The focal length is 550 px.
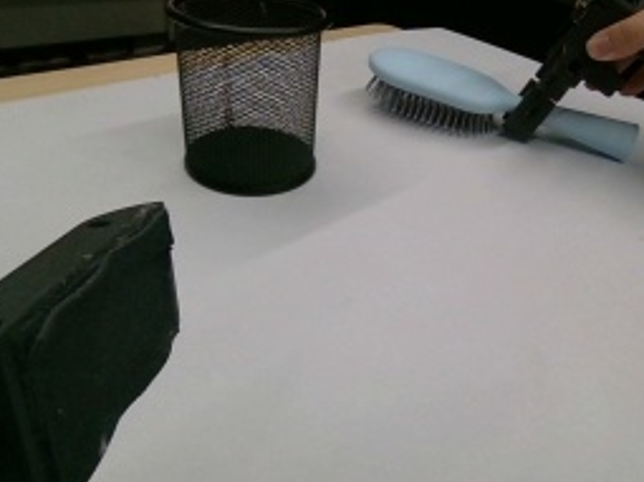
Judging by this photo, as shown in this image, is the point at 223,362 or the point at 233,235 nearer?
the point at 223,362

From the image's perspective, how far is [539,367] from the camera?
238 millimetres

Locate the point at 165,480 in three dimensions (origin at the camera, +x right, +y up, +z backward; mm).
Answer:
(-51, -80, -193)

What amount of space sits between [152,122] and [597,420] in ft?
1.120

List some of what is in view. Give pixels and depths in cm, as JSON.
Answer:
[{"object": "hairbrush", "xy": [438, 79], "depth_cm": 43.1}]

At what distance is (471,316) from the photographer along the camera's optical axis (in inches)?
10.37

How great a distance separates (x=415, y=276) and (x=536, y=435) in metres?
0.103

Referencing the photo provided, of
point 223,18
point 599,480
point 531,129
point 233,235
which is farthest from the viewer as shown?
point 531,129

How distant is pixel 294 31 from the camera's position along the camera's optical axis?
0.282 metres

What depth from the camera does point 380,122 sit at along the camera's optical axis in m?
0.440

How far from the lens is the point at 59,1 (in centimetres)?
157.2

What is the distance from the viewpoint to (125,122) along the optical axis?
0.405m

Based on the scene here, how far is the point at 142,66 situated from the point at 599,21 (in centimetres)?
40.7

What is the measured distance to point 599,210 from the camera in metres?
0.352

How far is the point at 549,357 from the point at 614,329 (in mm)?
46

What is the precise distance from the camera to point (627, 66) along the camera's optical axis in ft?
1.285

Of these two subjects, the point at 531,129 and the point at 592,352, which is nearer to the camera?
the point at 592,352

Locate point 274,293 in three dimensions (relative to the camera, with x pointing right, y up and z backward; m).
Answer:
(-0.022, -0.025, -0.270)
